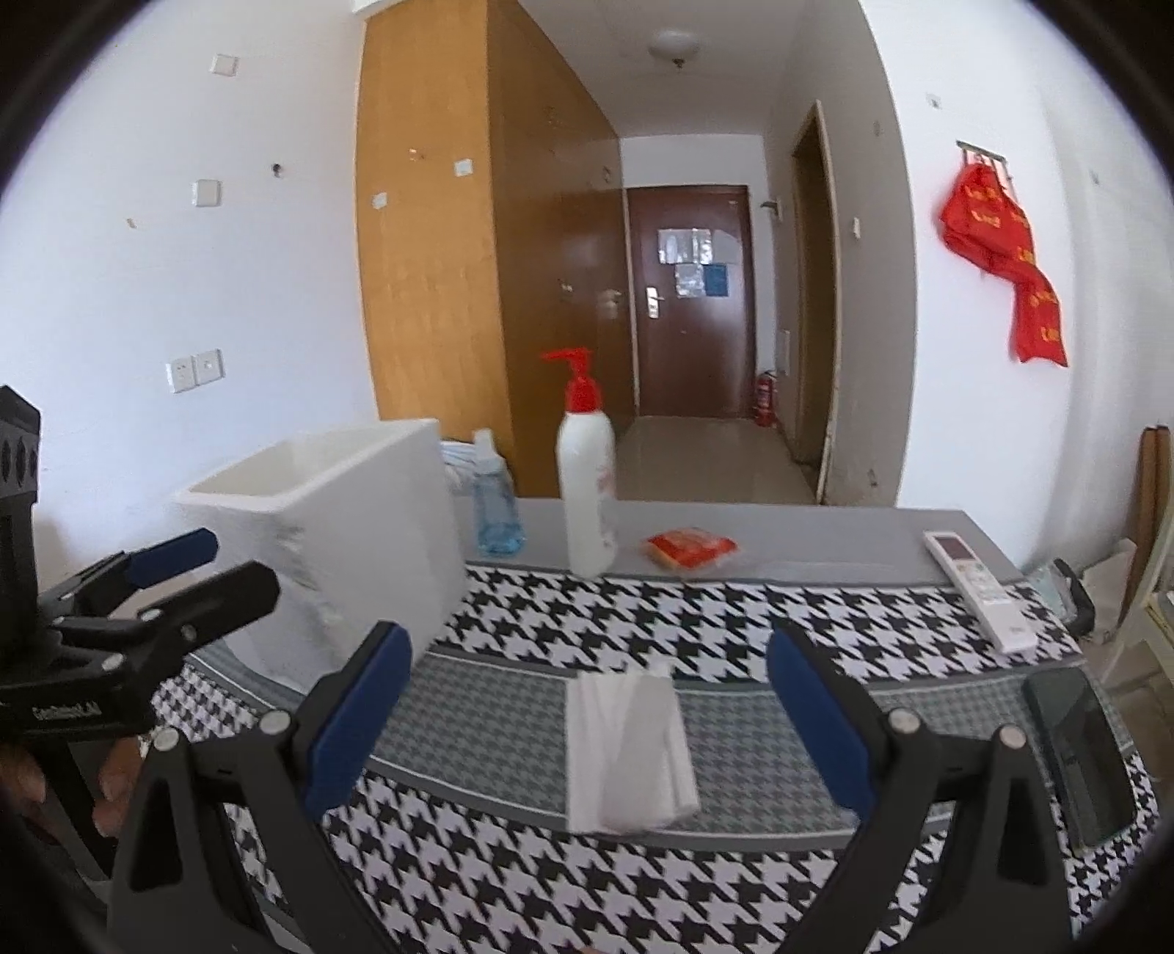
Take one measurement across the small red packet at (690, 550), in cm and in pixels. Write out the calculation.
Actual size ≈ 8.4 cm
Endpoints: (647, 550), (737, 550)
Size in pixels = 737 − 647 = 90 px
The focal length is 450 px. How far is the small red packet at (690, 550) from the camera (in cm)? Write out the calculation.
Distance from the camera = focal length × actual size ÷ size in pixels = 450 × 8.4 ÷ 90 = 42.0 cm
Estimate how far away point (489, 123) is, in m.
1.07
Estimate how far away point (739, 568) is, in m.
0.40
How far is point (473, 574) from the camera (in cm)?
42.4
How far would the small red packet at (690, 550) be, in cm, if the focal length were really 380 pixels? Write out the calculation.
Distance from the camera = focal length × actual size ÷ size in pixels = 380 × 8.4 ÷ 90 = 35.5 cm
